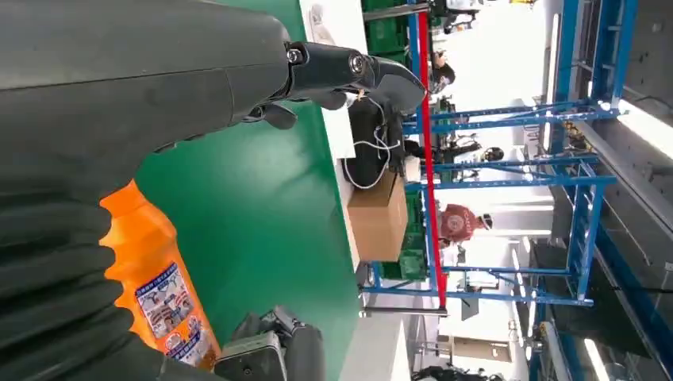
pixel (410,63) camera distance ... 254 centimetres
